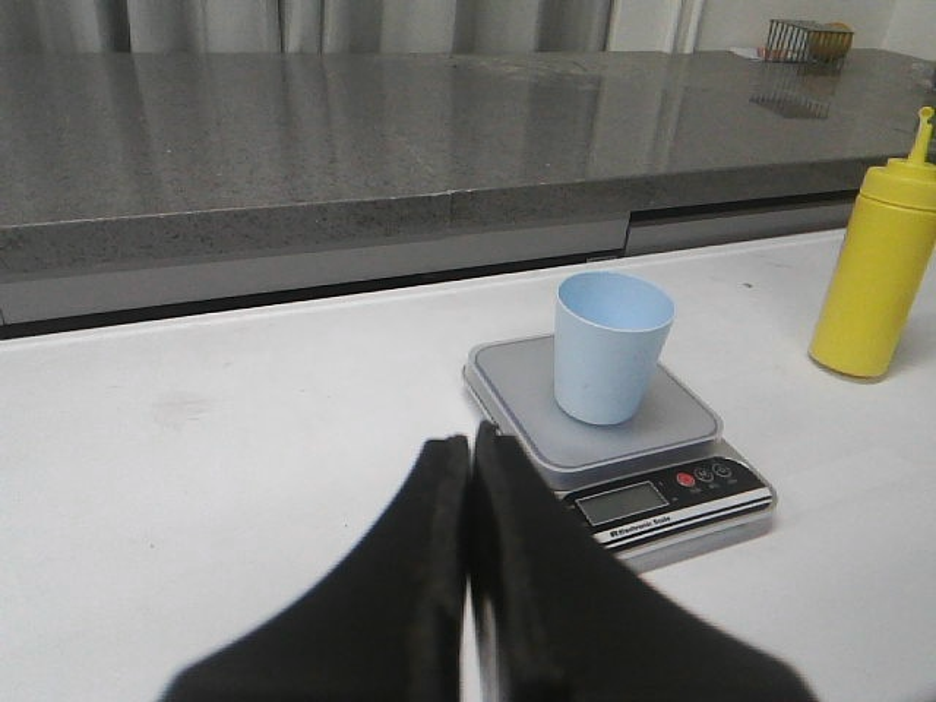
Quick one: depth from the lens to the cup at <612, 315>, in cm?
From where the picture was taken, the cup at <612, 315> is about 49.4 centimeters away.

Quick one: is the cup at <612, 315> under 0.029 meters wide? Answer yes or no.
no

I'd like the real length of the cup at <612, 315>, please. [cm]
The overall length of the cup at <612, 315> works out to 10.1 centimeters.

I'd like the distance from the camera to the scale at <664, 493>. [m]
Relative to the camera, the scale at <664, 493> sits at a depth of 0.448 meters.

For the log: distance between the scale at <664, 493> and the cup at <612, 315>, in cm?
Going straight from the scale at <664, 493> to the cup at <612, 315> covers 12.3 centimeters.

